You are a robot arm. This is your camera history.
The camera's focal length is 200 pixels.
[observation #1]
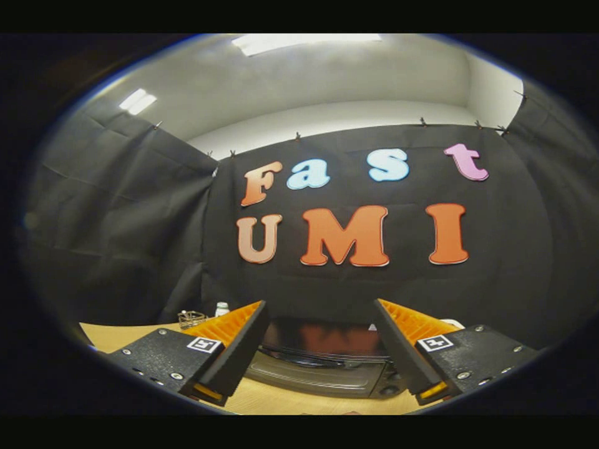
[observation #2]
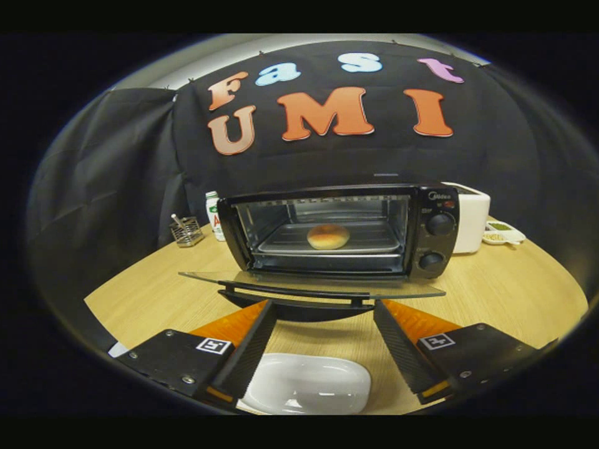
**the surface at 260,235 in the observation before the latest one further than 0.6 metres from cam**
yes

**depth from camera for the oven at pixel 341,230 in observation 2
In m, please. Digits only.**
0.352

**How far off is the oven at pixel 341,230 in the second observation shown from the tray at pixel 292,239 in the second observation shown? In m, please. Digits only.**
0.099

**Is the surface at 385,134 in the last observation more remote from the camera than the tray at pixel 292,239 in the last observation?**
yes

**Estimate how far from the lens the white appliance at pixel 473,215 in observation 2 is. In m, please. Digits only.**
0.285

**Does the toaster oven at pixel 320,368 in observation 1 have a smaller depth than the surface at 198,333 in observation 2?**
no

